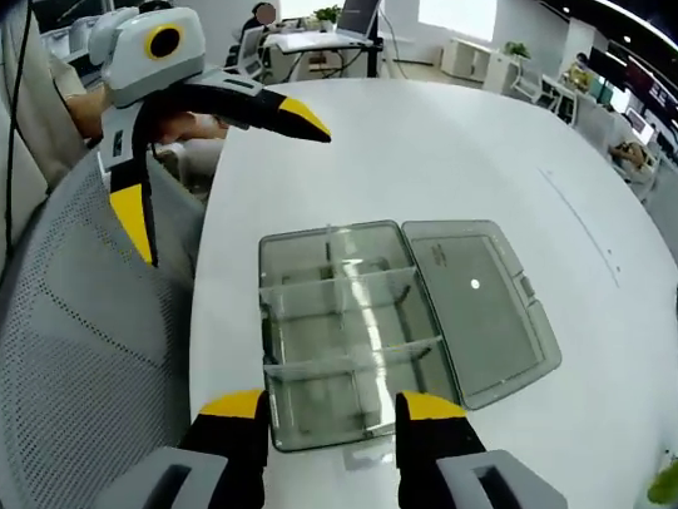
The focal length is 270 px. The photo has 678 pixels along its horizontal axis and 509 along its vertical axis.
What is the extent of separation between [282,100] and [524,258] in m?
0.297

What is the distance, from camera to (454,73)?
3.270 m

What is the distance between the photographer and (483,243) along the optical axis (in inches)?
9.26

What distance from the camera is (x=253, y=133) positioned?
0.425m

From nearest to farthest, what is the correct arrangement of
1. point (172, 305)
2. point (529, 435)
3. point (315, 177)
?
point (529, 435) → point (172, 305) → point (315, 177)

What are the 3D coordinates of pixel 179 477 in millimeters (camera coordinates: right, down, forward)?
(-44, 61, 43)

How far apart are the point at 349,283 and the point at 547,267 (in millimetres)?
255

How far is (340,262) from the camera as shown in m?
0.251

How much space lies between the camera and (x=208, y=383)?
18.0cm

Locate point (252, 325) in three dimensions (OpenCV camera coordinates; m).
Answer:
(-0.074, 0.060, 0.213)

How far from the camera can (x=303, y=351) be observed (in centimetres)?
19.9

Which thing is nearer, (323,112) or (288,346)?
(288,346)

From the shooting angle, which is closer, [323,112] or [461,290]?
[461,290]

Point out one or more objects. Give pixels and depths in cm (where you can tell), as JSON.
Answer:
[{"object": "white bench", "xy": [432, 144], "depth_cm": 39.8}, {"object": "mesh chair", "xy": [69, 381]}, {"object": "open plastic box", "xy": [306, 394], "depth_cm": 17.8}, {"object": "lid", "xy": [476, 301], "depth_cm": 19.8}]

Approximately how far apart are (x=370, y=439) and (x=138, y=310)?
231 mm

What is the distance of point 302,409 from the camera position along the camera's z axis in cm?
17.1

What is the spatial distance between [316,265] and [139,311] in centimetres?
18.3

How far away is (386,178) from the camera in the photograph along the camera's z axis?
0.334 meters
